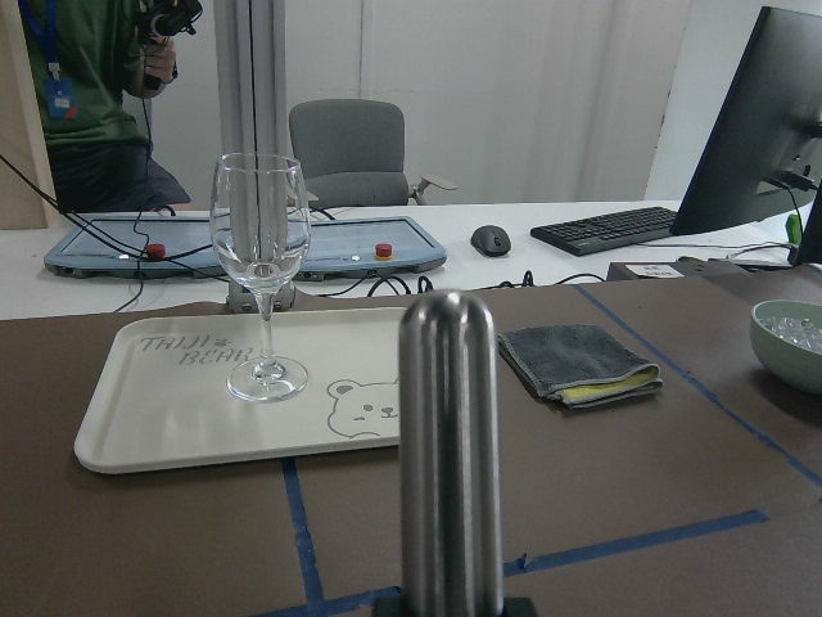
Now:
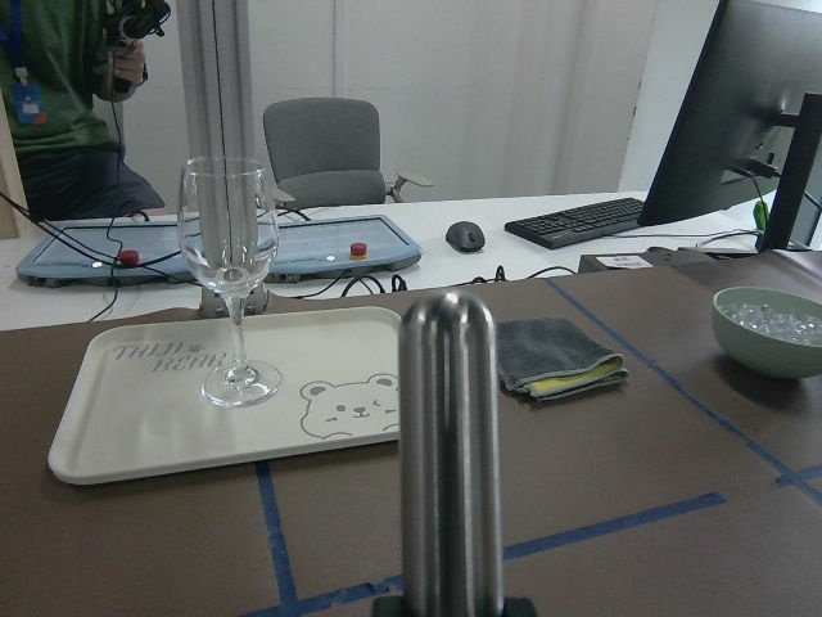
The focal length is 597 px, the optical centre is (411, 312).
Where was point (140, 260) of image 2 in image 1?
[166, 253]
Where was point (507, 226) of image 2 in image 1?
[534, 232]
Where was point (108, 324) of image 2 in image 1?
[135, 315]
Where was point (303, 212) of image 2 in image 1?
[328, 212]
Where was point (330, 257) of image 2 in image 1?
[355, 257]
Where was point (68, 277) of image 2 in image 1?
[95, 268]
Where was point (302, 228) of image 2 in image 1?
[327, 227]
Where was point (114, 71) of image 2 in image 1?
[145, 68]
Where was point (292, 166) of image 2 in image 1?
[316, 166]
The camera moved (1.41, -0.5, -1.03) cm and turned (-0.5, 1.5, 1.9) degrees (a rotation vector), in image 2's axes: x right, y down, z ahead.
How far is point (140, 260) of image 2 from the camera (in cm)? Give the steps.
Match in image 1: (166, 253)
Lens distortion: small
Without the rotation = (166, 253) rotated by (0.5, -1.5, -1.9) degrees = (145, 256)
Disparity in x = 145 - 140 = 5 px, too small to triangulate
Depth ≈ 98.8 cm
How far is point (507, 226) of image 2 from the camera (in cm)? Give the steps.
Match in image 1: (534, 232)
Lens distortion: small
Without the rotation = (534, 232) rotated by (0.5, -1.5, -1.9) degrees = (515, 223)
Disparity in x = 515 - 507 = 8 px, too small to triangulate
Depth ≈ 128.9 cm
